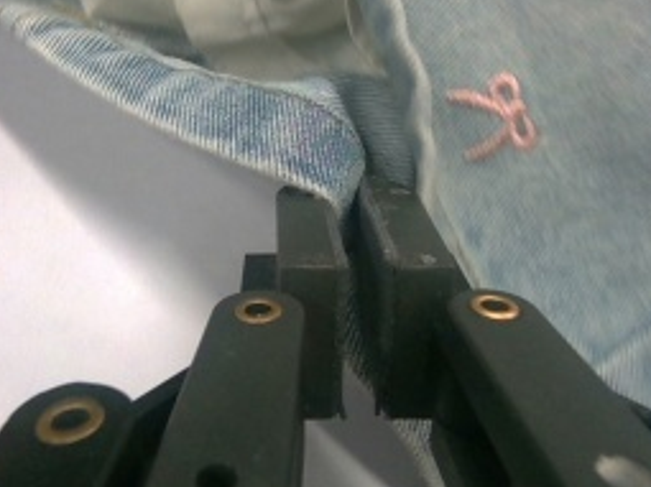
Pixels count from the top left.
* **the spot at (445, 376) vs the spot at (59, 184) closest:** spot at (445, 376)
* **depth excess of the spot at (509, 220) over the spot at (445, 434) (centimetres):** 3
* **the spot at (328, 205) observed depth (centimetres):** 10
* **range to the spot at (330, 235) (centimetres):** 9
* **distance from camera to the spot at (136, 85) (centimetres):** 11
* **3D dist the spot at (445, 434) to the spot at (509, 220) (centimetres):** 5
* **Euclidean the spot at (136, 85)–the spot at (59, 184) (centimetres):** 4
